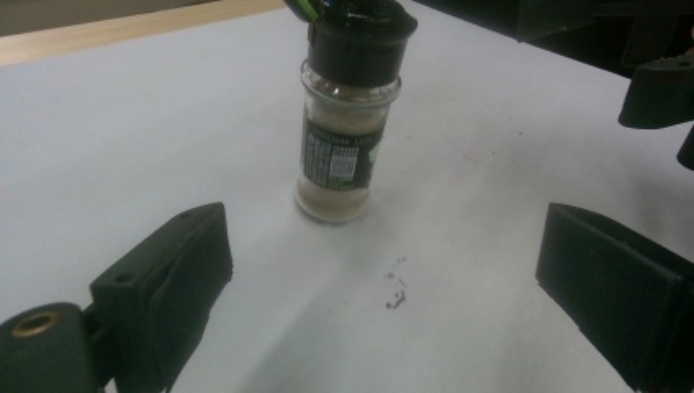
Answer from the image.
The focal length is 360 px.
Where in the image do you see the jar, and how far from the camera (in centimetres)?
344,140, 15 cm

Tell me if pixel 120,151 is farther away than pixel 601,133.
No.

